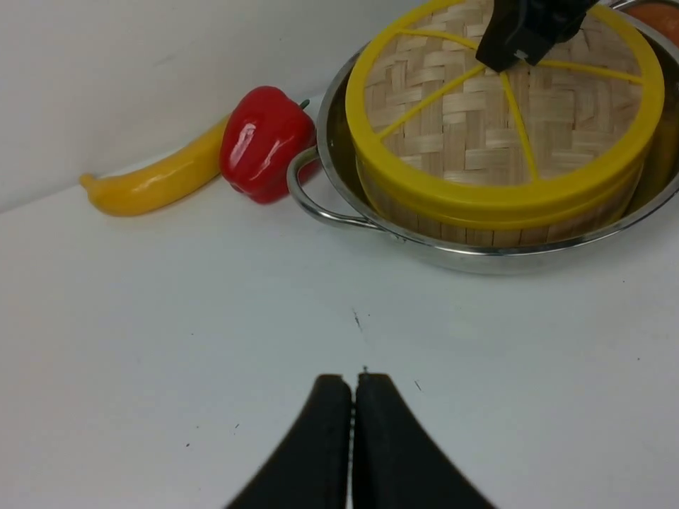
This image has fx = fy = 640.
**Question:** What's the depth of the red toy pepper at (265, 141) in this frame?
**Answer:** Looks like 519 millimeters.

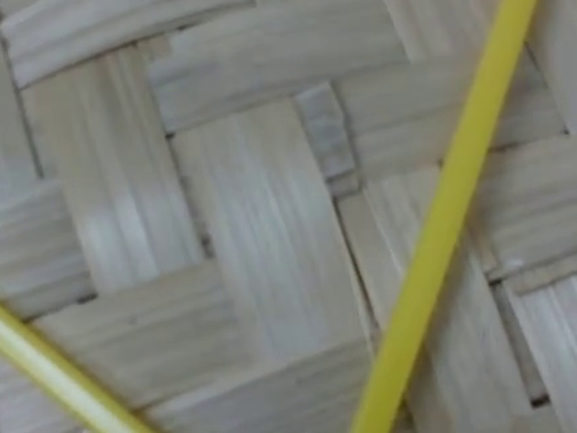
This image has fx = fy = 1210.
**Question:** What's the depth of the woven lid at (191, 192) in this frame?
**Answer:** Looks like 122 millimeters.

